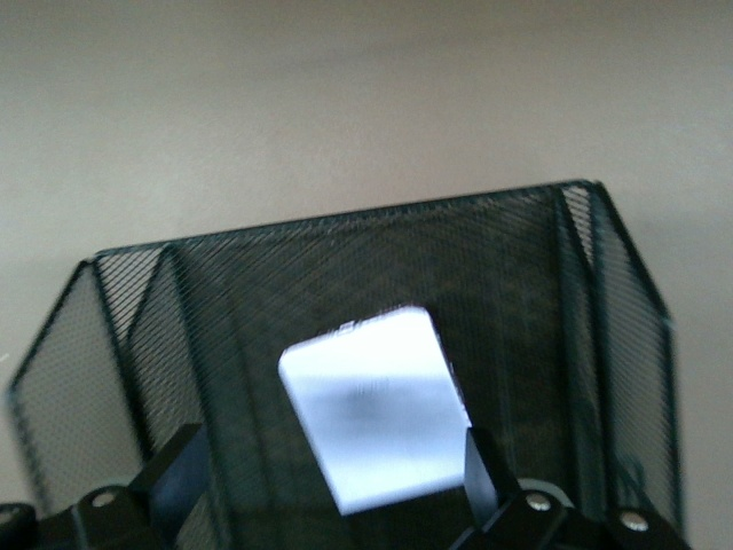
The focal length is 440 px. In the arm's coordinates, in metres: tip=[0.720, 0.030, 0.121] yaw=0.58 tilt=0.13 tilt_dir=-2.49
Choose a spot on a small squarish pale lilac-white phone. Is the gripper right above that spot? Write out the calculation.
Small squarish pale lilac-white phone: at (372, 414)
Spot straight below the gripper: (360, 384)
Error right in the picture ~ 0.006 m
Error up in the picture ~ -0.016 m
Picture right, in the arm's axes = (cos(yaw), sin(yaw)) = (cos(0.58), sin(0.58)) = (0.836, 0.548)
Picture up, in the arm's axes = (-sin(yaw), cos(yaw)) = (-0.548, 0.836)
Move = error right * picture right + error up * picture up = 0.006 * (0.836, 0.548) + (-0.016) * (-0.548, 0.836) = (0.014, -0.010) m
Goal = tip + move = (0.720, 0.030) + (0.014, -0.010) = (0.734, 0.020) m
Distance to move = sqrt(0.014**2 + (-0.010)**2) = 0.017 m
Lined up (within 0.02 m)? 0.017 < 0.02, so yes
